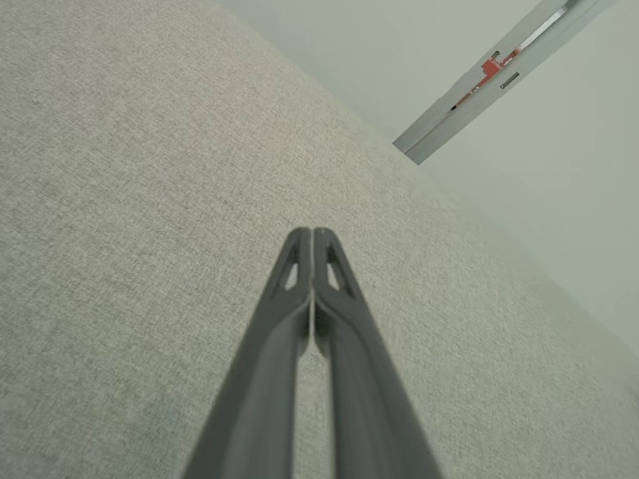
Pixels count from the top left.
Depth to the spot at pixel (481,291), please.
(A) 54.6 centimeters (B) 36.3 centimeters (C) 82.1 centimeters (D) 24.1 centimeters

B

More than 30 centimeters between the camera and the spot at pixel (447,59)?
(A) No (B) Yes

B

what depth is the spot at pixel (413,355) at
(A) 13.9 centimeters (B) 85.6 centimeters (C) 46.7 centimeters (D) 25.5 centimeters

D

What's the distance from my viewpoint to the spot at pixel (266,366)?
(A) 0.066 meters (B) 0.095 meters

A

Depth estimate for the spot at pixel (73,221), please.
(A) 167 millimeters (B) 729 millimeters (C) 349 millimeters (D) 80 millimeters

A

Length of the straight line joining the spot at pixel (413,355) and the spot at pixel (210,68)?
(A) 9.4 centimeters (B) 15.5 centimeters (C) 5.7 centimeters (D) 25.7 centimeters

D

